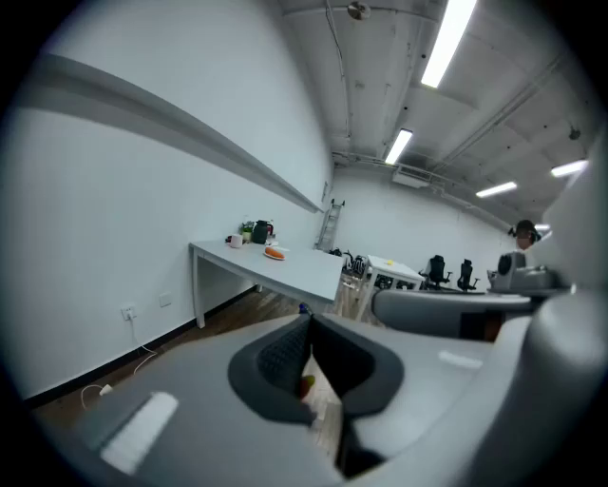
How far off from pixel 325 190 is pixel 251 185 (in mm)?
2716

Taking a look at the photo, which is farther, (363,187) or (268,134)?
(363,187)

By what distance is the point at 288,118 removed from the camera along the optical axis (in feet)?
4.130

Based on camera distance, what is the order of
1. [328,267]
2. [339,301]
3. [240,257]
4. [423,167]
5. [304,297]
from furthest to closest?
[423,167] → [339,301] → [328,267] → [240,257] → [304,297]

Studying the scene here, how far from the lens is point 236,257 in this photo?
2.660 feet

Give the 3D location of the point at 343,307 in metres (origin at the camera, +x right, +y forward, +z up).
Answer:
(0.554, 1.931, -0.939)

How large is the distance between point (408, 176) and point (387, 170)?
35.49 inches

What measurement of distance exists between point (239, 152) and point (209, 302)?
4.247 feet

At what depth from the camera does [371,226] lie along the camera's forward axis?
4.000m

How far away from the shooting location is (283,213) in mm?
2095

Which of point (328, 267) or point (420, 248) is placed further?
point (420, 248)

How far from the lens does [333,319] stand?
3.73 inches

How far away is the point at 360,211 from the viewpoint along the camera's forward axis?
4084mm

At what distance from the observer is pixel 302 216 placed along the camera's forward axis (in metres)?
2.826

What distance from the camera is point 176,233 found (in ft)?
2.397

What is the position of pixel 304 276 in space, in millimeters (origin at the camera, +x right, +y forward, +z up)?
(-3, 776, -185)

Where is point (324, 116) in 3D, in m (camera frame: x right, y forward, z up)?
(0.364, 2.170, 2.375)

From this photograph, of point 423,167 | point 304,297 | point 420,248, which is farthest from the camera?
point 420,248

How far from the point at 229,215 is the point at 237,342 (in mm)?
1279

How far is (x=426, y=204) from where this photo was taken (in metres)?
3.511

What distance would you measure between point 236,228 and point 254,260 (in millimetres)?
582

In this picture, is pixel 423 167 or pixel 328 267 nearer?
pixel 328 267

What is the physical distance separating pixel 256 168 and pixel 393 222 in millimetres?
4006
